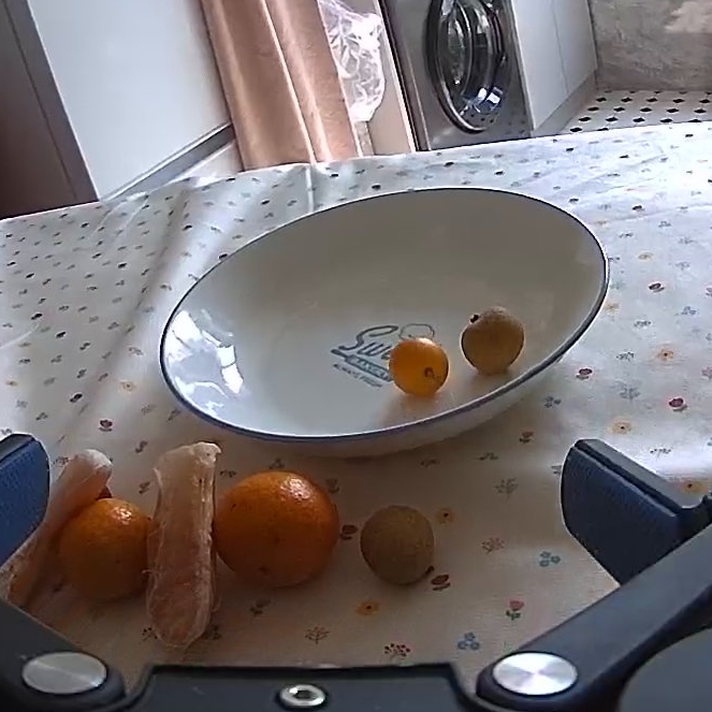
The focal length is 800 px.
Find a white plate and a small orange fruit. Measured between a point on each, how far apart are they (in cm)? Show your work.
White plate: pixel (279, 294), depth ≈ 42.4 cm
Small orange fruit: pixel (419, 366), depth ≈ 32.9 cm
Difference across the image ≈ 6.5 cm
Depth difference = 42.4 - 32.9 = 9.5 cm
Total distance = √(difference across the image² + depth difference²) = √(6.5² + 9.5²) = 11.5 cm
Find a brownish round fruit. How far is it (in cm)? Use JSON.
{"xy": [491, 339], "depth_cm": 32.9}
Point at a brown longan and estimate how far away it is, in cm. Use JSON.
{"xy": [397, 543], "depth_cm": 24.9}
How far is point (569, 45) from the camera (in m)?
2.535
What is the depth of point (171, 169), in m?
1.301
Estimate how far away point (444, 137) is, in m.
1.931
